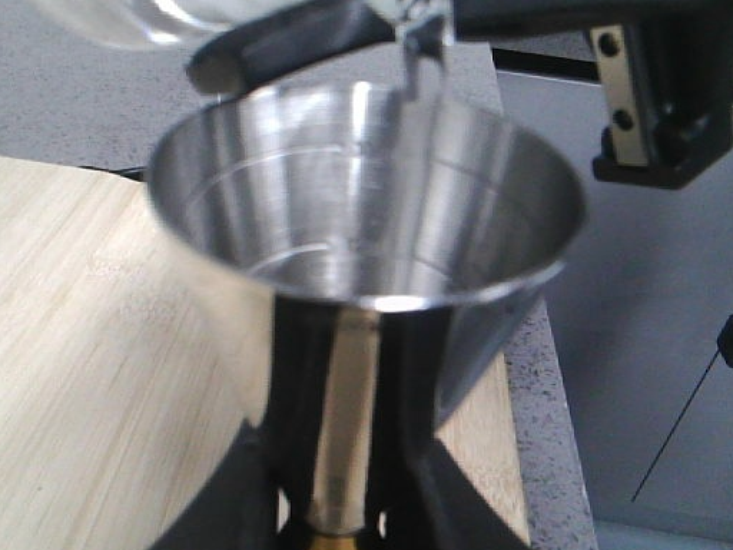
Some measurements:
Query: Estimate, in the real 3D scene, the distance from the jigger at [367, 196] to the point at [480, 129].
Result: About 22 mm
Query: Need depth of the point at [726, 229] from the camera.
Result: About 832 mm
